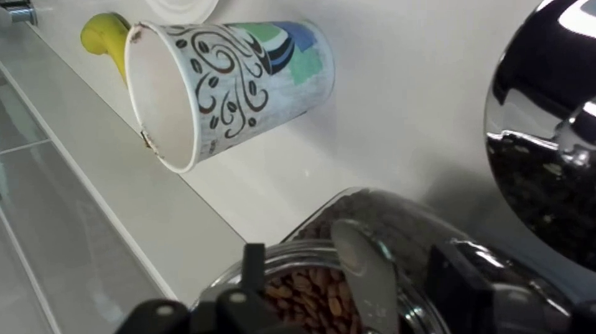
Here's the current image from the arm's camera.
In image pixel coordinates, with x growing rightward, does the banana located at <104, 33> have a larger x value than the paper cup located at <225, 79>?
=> no
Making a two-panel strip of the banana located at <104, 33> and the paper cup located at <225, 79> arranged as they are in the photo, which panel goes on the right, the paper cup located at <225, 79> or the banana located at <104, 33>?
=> the paper cup
